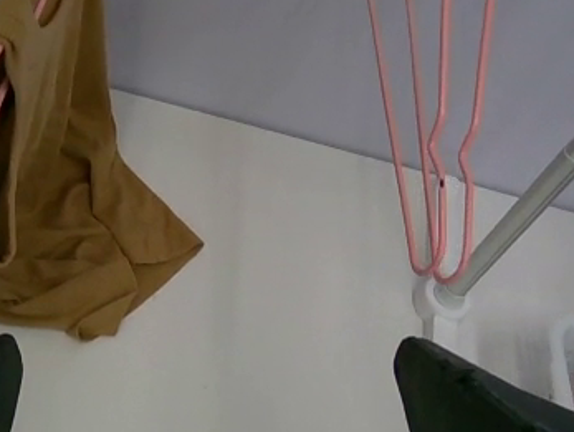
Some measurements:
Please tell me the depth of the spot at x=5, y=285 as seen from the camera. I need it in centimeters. It's about 57 centimeters away.
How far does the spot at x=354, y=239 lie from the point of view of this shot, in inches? Looks like 30 inches.
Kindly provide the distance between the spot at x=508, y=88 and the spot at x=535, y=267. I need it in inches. They're about 9 inches apart.
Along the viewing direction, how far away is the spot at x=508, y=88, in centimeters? Somewhere near 76 centimeters.
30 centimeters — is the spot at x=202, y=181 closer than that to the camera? no
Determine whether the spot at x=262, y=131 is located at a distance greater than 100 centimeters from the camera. no
